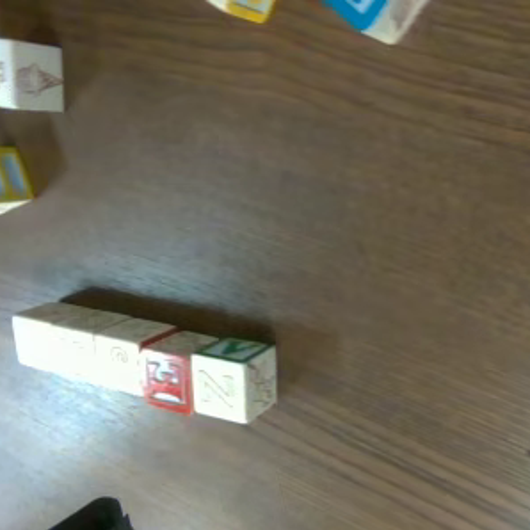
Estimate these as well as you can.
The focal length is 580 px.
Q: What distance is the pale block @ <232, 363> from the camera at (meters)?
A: 0.260 m.
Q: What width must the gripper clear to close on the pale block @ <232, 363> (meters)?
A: 0.039 m.
